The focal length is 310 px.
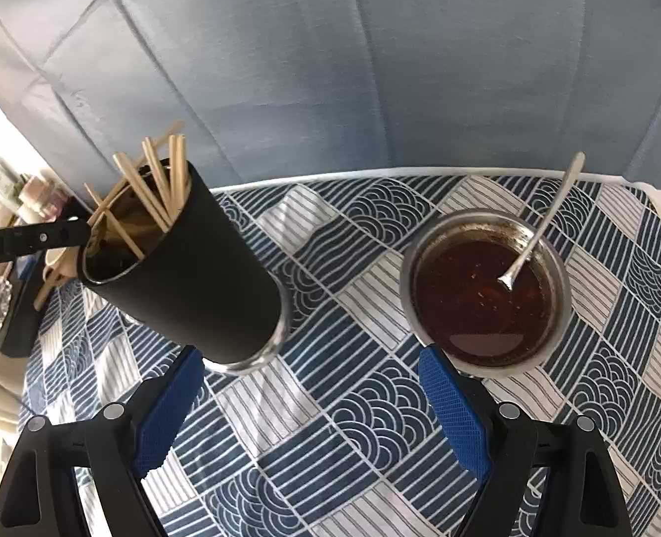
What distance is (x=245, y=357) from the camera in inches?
10.01

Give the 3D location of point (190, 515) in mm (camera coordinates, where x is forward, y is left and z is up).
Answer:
(189, 123, -229)

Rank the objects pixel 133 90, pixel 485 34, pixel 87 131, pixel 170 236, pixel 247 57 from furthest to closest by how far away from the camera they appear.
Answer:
1. pixel 87 131
2. pixel 133 90
3. pixel 247 57
4. pixel 485 34
5. pixel 170 236

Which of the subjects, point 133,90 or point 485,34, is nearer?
point 485,34

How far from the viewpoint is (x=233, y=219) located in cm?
36.5

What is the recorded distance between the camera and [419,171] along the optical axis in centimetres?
33.1

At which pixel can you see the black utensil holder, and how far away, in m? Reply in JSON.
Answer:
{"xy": [189, 279], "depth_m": 0.165}

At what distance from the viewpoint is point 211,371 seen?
26.6cm

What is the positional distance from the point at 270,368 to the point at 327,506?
132mm

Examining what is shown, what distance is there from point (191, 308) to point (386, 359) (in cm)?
15.5

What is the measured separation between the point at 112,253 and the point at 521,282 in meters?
0.330

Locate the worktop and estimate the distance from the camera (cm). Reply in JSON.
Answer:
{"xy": [358, 434], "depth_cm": 21.2}

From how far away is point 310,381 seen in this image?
0.243 metres

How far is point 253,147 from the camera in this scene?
328mm

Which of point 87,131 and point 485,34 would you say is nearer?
point 485,34

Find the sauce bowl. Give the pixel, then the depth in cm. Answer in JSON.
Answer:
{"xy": [482, 284], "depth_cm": 23.7}

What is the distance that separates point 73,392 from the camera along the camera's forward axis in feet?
0.922

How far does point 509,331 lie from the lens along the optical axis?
21.2 centimetres

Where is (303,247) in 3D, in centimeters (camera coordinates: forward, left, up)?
(31.7, 2.8, 2.1)

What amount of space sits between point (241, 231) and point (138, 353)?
193mm
